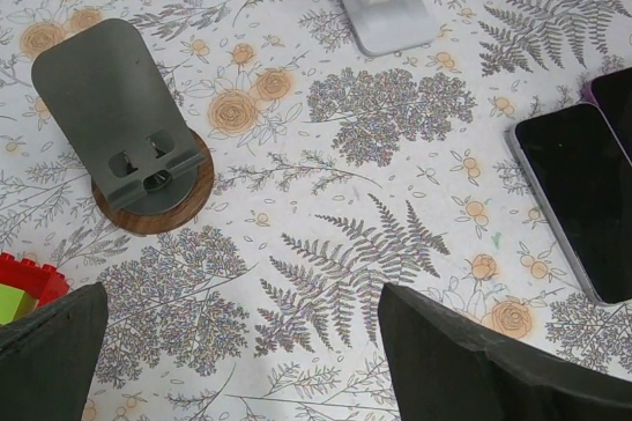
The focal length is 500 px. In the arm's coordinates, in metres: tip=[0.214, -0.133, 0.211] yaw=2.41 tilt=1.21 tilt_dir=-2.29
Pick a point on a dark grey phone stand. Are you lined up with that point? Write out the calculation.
Dark grey phone stand: at (99, 85)
Spot straight below the gripper: (252, 359)
Error right in the image ≈ -0.087 m
Error up in the image ≈ 0.146 m
Image right, in the arm's axes = (cos(yaw), sin(yaw)) = (cos(2.41), sin(2.41)) = (-0.744, 0.668)
Image up, in the arm's axes = (-sin(yaw), cos(yaw)) = (-0.668, -0.744)
Move = error right · image right + error up · image up = -0.087 · (-0.744, 0.668) + 0.146 · (-0.668, -0.744) = (-0.033, -0.167) m
Goal = tip + move = (0.214, -0.133) + (-0.033, -0.167) = (0.181, -0.300) m
Distance to move = √((-0.033)² + (-0.167)²) = 0.170 m
Lined up (within 0.02 m)? 0.170 ≥ 0.02, so no
